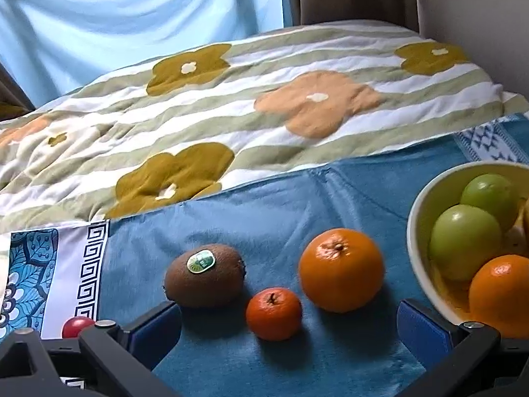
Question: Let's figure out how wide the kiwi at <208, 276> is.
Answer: My estimate is 6.3 centimetres.

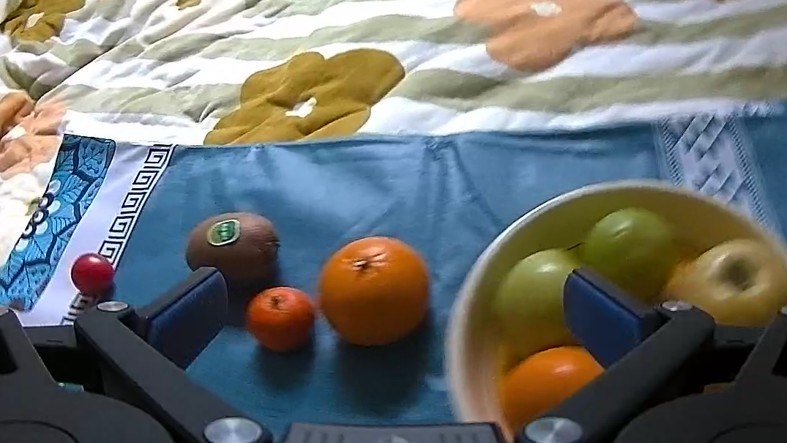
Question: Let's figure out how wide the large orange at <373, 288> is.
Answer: My estimate is 6.0 centimetres.

